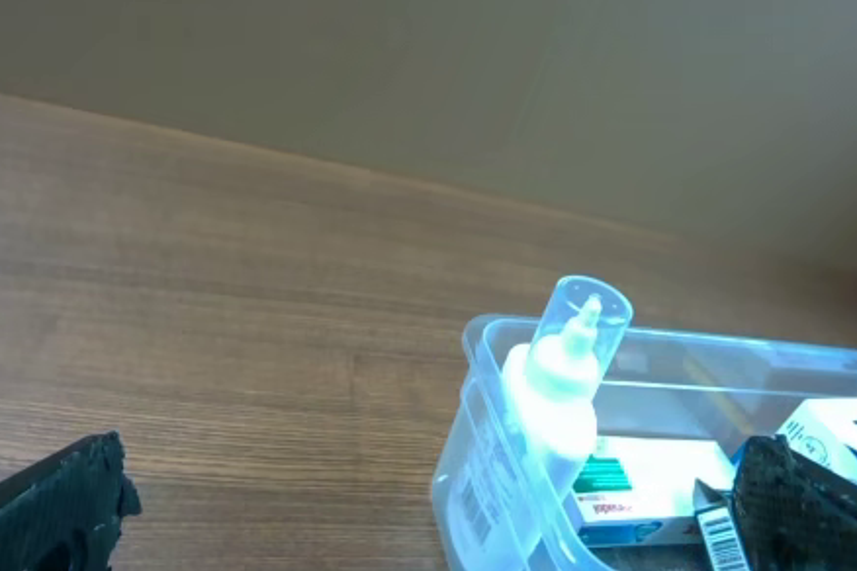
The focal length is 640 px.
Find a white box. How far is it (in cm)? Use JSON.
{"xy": [631, 503], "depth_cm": 30.4}
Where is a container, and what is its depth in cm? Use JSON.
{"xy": [695, 386], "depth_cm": 34.1}
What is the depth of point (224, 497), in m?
0.278
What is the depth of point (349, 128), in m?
0.605
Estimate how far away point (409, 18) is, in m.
0.558
